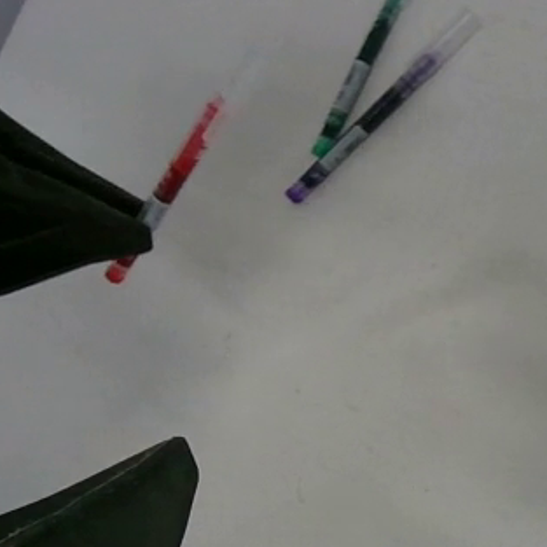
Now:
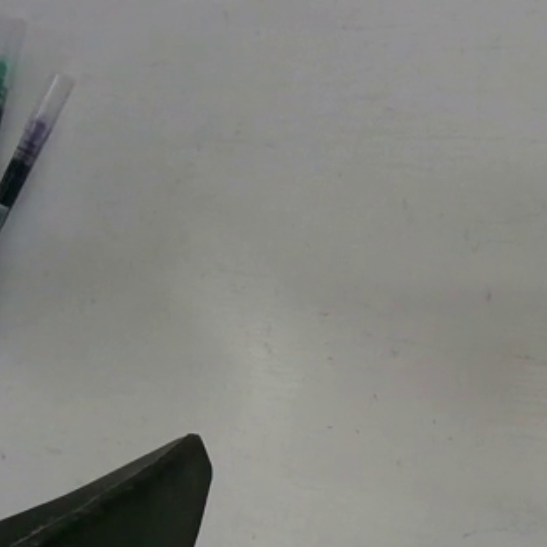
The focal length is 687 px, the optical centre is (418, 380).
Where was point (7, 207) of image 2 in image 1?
[367, 133]
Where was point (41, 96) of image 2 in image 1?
[441, 33]
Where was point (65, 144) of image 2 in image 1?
[450, 86]
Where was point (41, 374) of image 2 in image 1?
[358, 323]
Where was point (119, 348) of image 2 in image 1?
[450, 328]
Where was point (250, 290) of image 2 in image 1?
out of view
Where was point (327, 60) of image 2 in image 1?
out of view
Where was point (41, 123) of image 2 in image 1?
[432, 59]
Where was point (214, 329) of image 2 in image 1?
out of view
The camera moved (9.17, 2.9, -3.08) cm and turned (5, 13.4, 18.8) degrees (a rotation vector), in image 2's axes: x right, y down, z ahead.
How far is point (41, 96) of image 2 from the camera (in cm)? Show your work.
Same point in image 1: (441, 33)
Lens distortion: too large to triangulate
Depth: about 40.7 cm
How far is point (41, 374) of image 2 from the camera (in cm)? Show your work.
Same point in image 1: (358, 323)
Lens distortion: small
With the camera's turn undone = (358, 323) rotated by (-5, -13.4, -18.8) degrees = (187, 431)
Shift in x = 187 - 41 = 146 px
Pixels from centre = 187 - 418 = -231 px
Depth = (focal length * move right - pixels from centre * move ahead) / shift = (687 * 9.17 - (-231) * (-3.08)) / 146 = (6299.79 - 711.48) / 146 = 5588.31 / 146 = 38.3 cm
